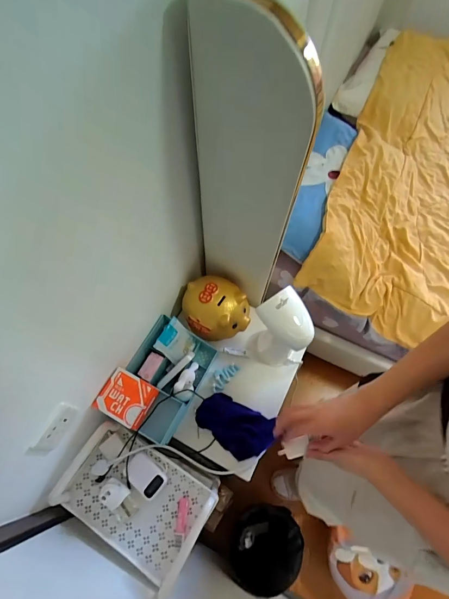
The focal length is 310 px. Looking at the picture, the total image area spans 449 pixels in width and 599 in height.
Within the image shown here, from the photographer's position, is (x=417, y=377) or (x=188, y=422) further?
(x=188, y=422)

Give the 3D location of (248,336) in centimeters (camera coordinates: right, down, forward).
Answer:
(7.2, 11.3, 94.9)

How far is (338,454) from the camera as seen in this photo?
464mm

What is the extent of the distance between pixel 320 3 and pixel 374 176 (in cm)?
64.0

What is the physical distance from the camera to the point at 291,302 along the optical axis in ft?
2.401

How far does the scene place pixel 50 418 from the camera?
708mm

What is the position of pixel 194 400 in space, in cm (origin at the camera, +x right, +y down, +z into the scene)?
(-8.3, 27.9, 86.0)

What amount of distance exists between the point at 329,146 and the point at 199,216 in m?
0.661

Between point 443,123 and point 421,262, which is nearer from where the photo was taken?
point 421,262

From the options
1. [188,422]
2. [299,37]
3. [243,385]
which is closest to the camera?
[299,37]

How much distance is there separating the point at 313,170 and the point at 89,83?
0.742 m

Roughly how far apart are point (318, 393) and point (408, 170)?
37.07 inches

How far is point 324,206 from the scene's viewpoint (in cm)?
97.5

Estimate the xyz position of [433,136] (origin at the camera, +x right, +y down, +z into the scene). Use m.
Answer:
(0.812, -0.633, 1.214)

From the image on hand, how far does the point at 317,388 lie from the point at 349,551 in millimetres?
564

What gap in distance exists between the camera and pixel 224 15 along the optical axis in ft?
1.225

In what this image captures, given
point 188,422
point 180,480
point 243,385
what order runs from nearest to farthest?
point 180,480, point 188,422, point 243,385

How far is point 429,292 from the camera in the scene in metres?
0.982

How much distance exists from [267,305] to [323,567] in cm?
103.3

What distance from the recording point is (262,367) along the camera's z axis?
939mm

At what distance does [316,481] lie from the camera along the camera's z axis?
0.753 metres

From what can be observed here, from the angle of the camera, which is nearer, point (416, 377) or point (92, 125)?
point (416, 377)

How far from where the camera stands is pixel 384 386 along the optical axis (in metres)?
0.452
